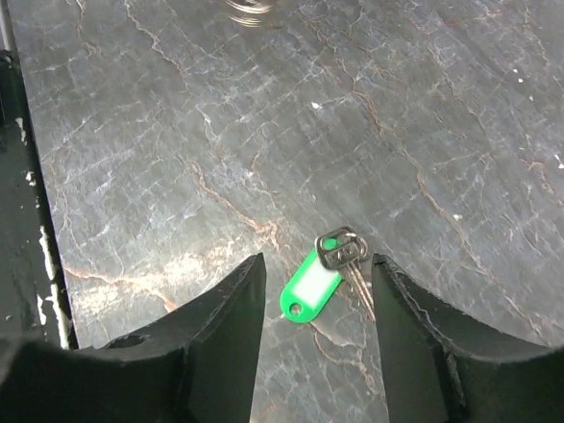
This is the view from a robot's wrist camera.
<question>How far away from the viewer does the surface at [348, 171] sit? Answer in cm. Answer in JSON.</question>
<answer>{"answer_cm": 23.7}</answer>
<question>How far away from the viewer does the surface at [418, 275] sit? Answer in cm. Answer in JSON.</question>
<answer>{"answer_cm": 21.8}</answer>
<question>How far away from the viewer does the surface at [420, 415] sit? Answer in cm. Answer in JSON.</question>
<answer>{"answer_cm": 7.3}</answer>
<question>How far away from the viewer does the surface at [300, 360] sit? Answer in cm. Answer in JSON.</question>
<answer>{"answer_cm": 20.9}</answer>
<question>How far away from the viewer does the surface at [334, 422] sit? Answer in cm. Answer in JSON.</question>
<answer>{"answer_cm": 20.0}</answer>
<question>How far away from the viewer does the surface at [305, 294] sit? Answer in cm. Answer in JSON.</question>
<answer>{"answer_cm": 21.5}</answer>
